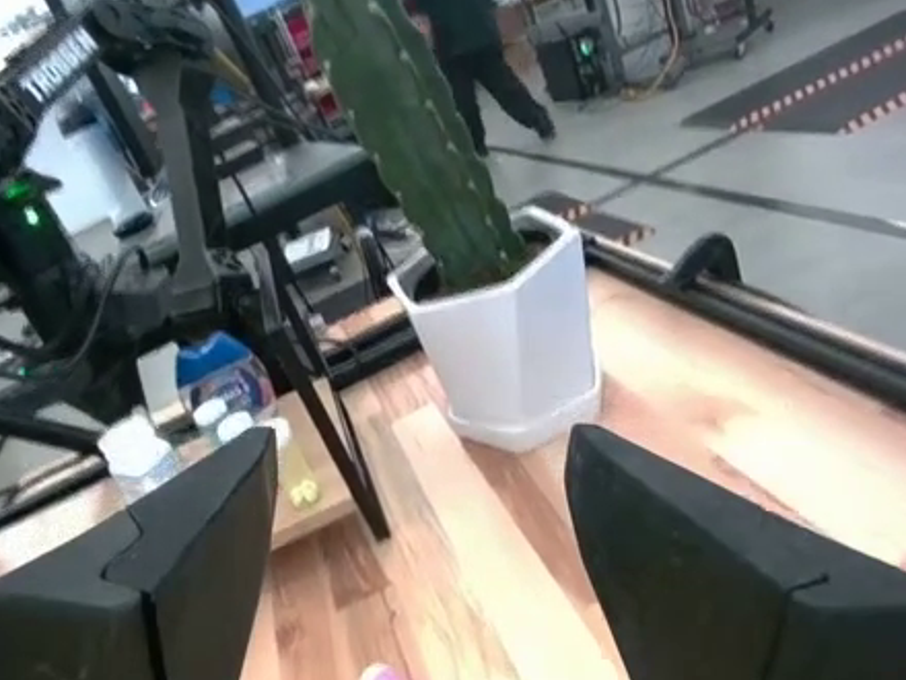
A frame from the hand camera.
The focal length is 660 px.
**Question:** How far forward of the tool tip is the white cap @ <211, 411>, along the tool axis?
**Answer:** 37.6 cm

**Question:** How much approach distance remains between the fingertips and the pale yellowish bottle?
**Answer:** 31.4 cm

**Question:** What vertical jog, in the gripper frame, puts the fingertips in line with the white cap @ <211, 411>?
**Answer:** down by 18.0 cm

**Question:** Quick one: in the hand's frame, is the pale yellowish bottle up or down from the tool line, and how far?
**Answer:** down by 20.2 cm

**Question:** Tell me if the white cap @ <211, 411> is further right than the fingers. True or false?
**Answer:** false

